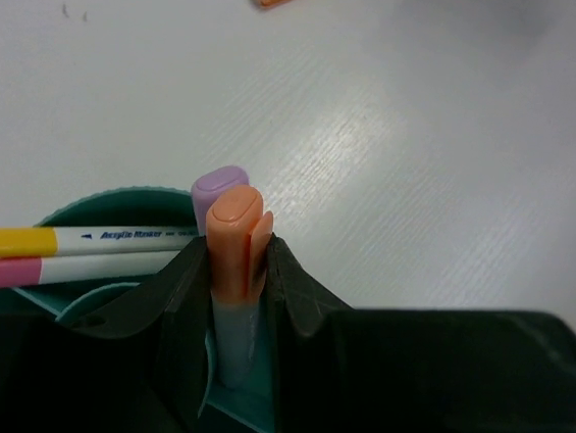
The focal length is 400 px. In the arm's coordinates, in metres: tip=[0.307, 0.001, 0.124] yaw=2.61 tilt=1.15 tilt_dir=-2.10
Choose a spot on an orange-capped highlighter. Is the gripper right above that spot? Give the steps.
Orange-capped highlighter: pixel (240, 230)
Spot straight below the gripper: (235, 249)
Error right in the image ≈ 0.003 m
Error up in the image ≈ 0.002 m
Image right, in the arm's axes = (cos(yaw), sin(yaw)) = (cos(2.61), sin(2.61)) = (-0.862, 0.507)
Image up, in the arm's axes = (-sin(yaw), cos(yaw)) = (-0.507, -0.862)
Move = error right × image right + error up × image up = 0.003 × (-0.862, 0.507) + 0.002 × (-0.507, -0.862) = (-0.004, 0.000) m
Target = tip + move = (0.307, 0.001) + (-0.004, 0.000) = (0.303, 0.001) m
Distance to move = √((-0.004)² + 0.000²) = 0.004 m
Lined up (within 0.02 m)? 0.004 < 0.02, so yes
